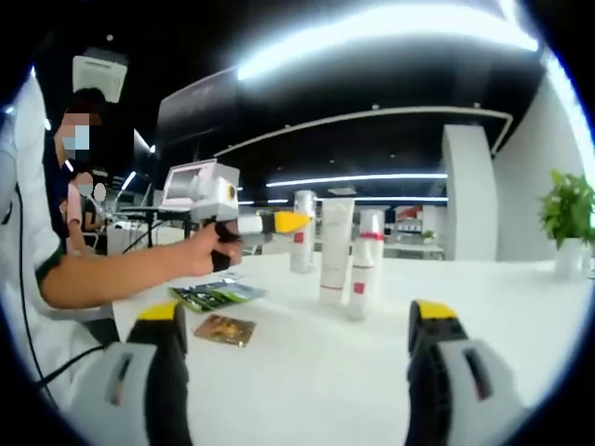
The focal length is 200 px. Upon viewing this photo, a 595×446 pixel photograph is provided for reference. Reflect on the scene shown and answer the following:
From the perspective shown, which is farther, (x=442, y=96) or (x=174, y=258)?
(x=442, y=96)

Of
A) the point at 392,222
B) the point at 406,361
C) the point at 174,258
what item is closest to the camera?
the point at 406,361

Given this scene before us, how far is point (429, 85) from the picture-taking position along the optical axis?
63.18 inches

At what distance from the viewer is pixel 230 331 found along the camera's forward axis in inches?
7.64

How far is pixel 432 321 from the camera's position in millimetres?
68

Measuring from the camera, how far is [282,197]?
5.394m

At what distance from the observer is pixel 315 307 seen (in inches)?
11.91

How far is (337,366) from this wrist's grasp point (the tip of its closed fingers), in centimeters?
8.8

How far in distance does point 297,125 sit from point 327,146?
0.931m

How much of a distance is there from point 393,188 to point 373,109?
10.301 feet

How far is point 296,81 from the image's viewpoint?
209.4 cm

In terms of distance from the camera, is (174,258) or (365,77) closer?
(174,258)

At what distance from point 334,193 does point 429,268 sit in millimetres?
4966

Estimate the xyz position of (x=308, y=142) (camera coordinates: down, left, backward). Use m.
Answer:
(-1.554, -0.231, -3.675)

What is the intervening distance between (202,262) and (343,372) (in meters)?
0.234

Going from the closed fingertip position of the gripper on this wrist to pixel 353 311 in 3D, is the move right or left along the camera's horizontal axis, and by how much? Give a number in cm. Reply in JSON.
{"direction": "right", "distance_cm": 7.0}

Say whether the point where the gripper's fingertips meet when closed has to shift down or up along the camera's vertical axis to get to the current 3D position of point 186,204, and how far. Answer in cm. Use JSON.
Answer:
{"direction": "up", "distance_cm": 12.7}

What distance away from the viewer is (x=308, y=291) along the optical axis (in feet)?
1.283

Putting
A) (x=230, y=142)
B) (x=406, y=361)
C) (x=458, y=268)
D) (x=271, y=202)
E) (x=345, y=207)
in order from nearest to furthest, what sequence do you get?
(x=406, y=361)
(x=345, y=207)
(x=458, y=268)
(x=230, y=142)
(x=271, y=202)

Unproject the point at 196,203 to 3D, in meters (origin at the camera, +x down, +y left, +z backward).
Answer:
(-0.025, 0.152, -0.270)

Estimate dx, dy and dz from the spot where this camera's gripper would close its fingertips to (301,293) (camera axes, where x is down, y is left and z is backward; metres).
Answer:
(0.090, 0.001, -0.246)

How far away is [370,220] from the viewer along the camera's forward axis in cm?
29.4

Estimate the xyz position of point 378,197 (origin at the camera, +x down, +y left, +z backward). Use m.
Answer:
(-0.643, -2.273, -5.052)

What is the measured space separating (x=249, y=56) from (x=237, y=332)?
2435 mm

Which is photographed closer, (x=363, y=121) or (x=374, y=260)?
(x=374, y=260)

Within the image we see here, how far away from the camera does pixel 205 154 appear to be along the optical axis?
4440 millimetres

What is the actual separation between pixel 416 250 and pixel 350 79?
2382 mm
